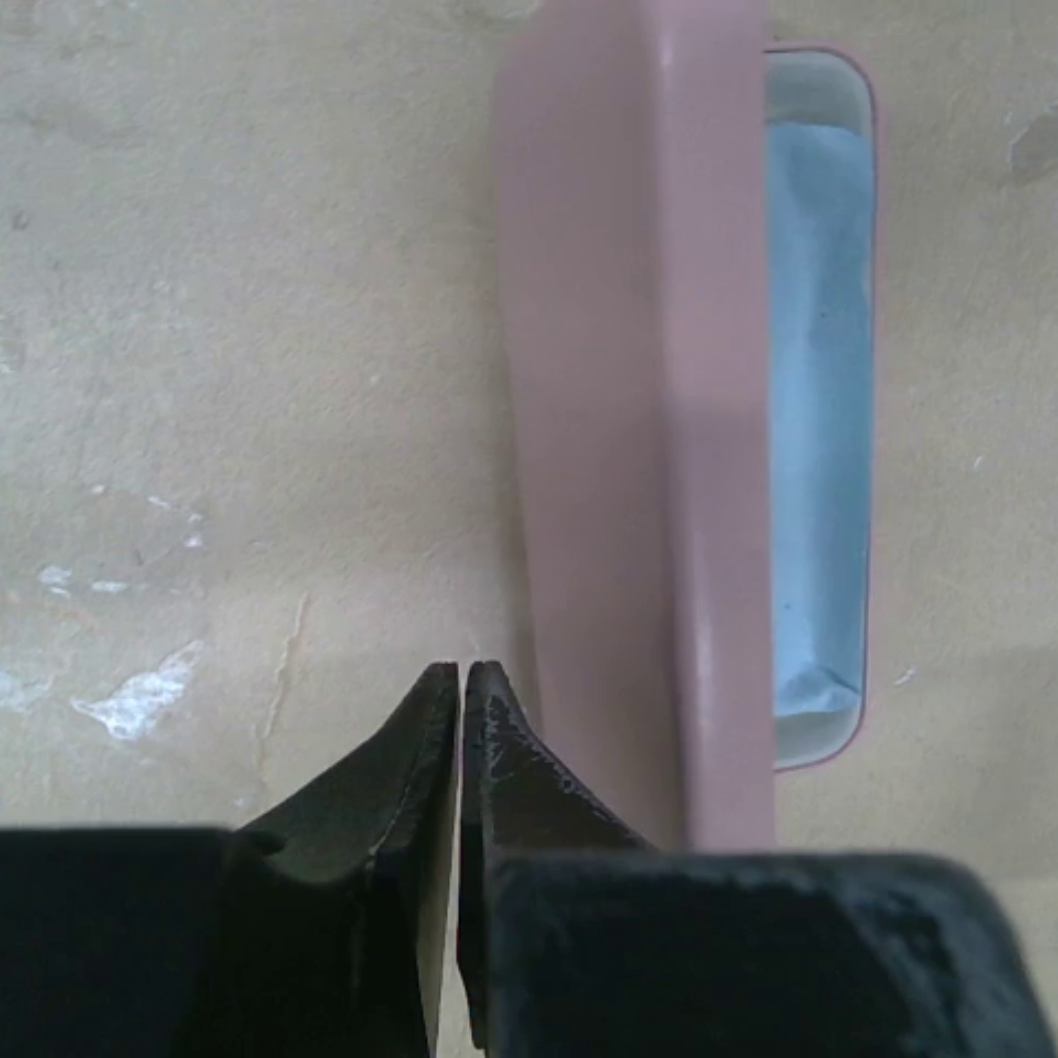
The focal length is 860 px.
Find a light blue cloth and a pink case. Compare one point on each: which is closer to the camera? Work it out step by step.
Light blue cloth: at (816, 166), depth: about 18.2 cm
Pink case: at (629, 100), depth: about 10.5 cm
Compare the depths: 10.5 < 18.2
Closer: pink case
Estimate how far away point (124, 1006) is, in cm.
2.9
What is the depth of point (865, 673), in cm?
22.6
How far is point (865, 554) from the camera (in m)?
0.212
